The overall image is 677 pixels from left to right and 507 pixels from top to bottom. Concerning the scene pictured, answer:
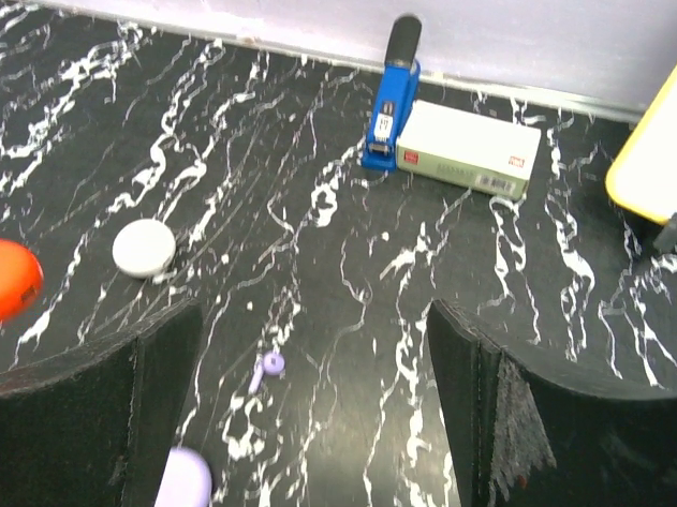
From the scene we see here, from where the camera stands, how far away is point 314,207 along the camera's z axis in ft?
1.233

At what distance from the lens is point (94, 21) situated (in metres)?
0.508

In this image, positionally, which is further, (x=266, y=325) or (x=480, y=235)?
(x=480, y=235)

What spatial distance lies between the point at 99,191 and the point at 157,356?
1.130 ft

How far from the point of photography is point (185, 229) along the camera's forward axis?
36.8 centimetres

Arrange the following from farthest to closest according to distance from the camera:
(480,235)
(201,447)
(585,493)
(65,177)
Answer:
(65,177) > (480,235) > (201,447) > (585,493)

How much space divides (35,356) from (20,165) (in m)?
0.202

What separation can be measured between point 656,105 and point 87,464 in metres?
0.422

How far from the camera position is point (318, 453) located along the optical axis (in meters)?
0.284

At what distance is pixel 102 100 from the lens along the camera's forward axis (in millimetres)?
446

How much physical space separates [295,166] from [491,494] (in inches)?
13.47

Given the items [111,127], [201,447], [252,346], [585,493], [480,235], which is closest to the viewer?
[585,493]

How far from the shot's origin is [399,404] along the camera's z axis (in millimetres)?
297

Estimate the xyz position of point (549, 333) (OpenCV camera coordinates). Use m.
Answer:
(0.160, 0.061, 0.318)

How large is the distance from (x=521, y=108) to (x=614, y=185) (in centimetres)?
13.1

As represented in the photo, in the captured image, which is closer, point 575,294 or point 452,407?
point 452,407

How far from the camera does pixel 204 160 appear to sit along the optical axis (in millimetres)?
404

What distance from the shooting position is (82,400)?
0.074 meters

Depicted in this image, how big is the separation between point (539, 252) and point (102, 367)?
0.343 metres

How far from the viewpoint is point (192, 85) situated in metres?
0.453

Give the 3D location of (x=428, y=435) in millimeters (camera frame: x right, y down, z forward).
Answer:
(62, 125, 288)

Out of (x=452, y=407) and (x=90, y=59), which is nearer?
(x=452, y=407)

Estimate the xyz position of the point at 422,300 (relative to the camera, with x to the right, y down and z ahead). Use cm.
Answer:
(6.6, 3.7, 33.3)
